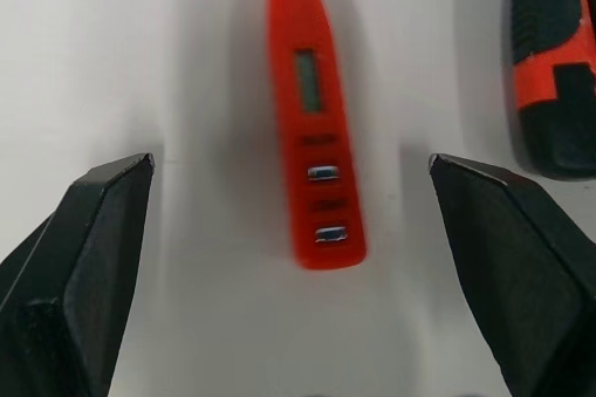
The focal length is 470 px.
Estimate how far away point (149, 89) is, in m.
0.109
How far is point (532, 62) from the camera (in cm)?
10.9
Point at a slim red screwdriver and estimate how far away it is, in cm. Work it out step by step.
Position in the image: (313, 132)
Edge pixels: (271, 77), (338, 67)
Size in the image = sqrt((338 - 271)^2 + (77 - 67)^2) = 68 px
Physical size: about 1.5 cm
Depth = focal length * physical size / size in the image = 470 * 1.5 / 68 = 10.4 cm
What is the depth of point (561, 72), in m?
0.105
